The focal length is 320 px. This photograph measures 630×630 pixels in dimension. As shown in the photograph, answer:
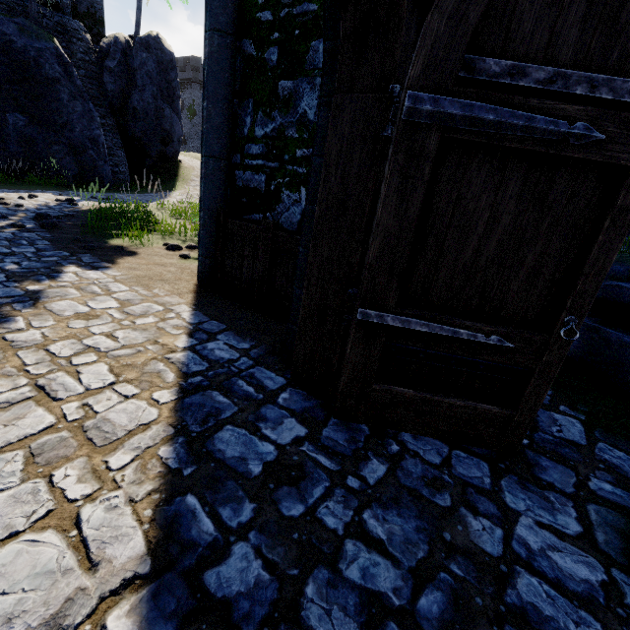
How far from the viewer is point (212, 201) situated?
14.3ft

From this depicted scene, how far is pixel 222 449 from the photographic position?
1.96 m

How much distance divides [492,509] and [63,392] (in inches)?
114

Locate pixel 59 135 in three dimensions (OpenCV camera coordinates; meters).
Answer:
(-12.08, -8.50, 14.90)

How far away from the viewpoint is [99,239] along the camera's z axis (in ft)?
21.1

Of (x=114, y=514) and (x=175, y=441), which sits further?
(x=175, y=441)

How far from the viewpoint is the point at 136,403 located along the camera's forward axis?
7.28 feet

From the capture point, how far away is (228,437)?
2.06m

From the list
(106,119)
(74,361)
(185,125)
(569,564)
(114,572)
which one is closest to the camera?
(114,572)

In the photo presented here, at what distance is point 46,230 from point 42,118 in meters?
12.8

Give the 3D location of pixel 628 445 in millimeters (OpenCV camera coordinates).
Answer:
(2442, 1016, 2453)

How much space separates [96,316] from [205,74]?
3.19 m

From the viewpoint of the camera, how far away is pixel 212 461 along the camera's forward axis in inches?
73.6

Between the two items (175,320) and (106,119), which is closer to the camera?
(175,320)

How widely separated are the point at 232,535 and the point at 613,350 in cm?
390

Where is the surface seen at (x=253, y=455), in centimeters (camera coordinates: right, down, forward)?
(-38, 87, 196)

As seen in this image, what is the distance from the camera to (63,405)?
6.86 feet

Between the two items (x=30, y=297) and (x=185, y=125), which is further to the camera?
(x=185, y=125)

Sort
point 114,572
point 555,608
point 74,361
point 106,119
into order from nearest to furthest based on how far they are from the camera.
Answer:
point 114,572
point 555,608
point 74,361
point 106,119

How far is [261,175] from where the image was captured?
3986 mm

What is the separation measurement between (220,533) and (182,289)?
11.8ft

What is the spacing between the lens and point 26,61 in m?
13.2

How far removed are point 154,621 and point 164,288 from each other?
3.87 metres
